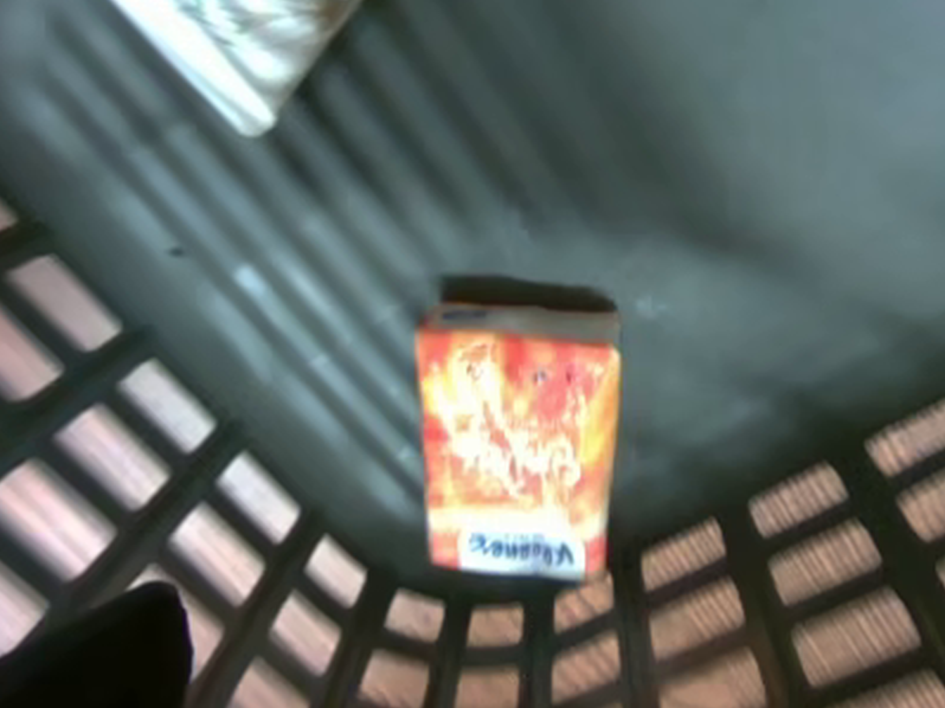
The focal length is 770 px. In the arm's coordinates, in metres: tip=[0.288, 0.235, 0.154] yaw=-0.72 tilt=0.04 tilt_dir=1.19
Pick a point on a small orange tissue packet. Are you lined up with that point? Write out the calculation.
Small orange tissue packet: at (519, 365)
Going straight down, the gripper lands at: (583, 307)
Offset right in the image: about -0.016 m
Offset up in the image: about -0.009 m
Image right, in the arm's axes = (cos(yaw), sin(yaw)) = (cos(-0.72), sin(-0.72)) = (0.752, -0.659)
Image up, in the arm's axes = (-sin(yaw), cos(yaw)) = (0.659, 0.752)
Move = offset right * image right + offset up * image up = -0.016 * (0.752, -0.659) + (-0.009) * (0.659, 0.752) = (-0.018, 0.004) m
Goal = tip + move = (0.288, 0.235) + (-0.018, 0.004) = (0.270, 0.239) m
Length of the move = sqrt((-0.018)^2 + 0.004^2) = 0.018 m
Lined up (within 0.02 m)? 0.018 < 0.02, so yes
